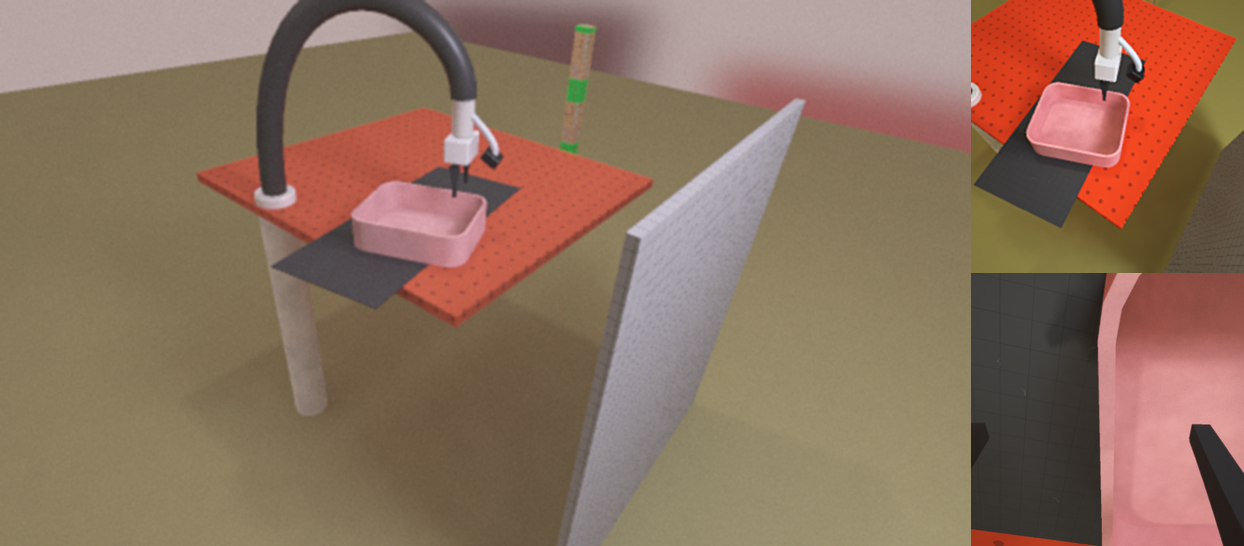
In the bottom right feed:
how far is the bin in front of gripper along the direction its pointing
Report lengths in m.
0.067 m
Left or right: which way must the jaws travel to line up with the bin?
right
